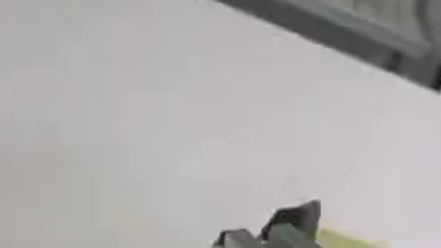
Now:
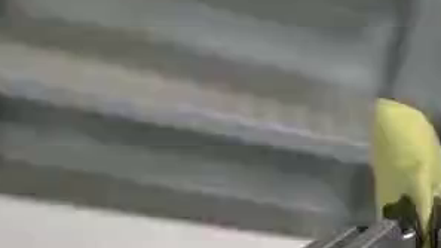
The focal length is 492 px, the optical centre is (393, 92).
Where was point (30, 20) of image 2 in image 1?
out of view
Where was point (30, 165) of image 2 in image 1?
hidden
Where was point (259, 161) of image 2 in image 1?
hidden
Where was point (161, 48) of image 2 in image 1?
out of view
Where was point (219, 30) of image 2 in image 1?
out of view
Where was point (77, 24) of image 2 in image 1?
out of view
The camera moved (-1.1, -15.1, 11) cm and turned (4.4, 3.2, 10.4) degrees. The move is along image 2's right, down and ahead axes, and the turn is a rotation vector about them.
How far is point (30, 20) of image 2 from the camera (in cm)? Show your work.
In image 1: out of view, so can't triangulate
Depth by eye ~ 108.4 cm
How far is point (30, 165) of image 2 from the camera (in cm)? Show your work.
In image 1: hidden, so can't triangulate
Depth by eye ~ 120.6 cm
